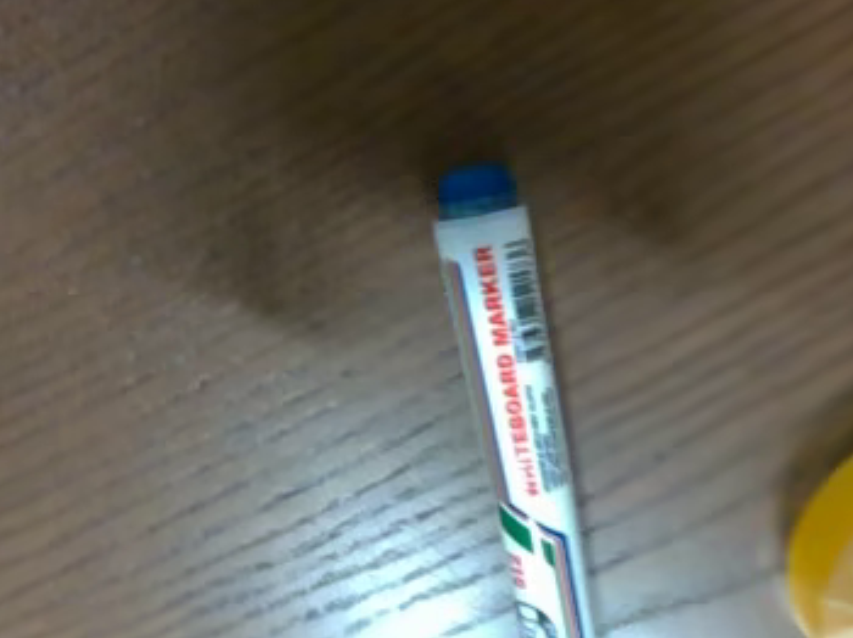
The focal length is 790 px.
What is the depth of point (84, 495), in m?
0.155
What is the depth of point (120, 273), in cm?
14.2
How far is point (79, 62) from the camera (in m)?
0.132
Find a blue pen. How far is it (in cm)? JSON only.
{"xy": [481, 227], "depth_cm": 12.6}
